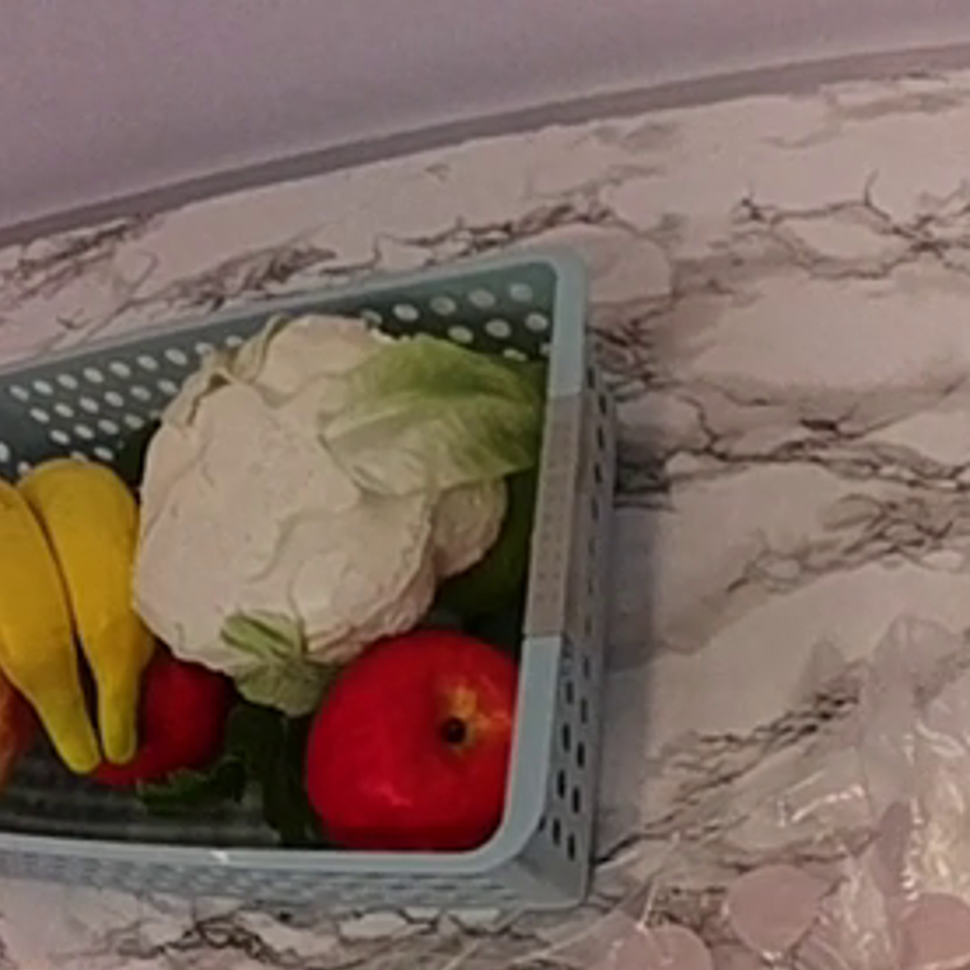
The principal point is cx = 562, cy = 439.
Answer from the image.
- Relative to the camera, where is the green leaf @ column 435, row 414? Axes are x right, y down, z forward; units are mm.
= (-36, -7, 341)
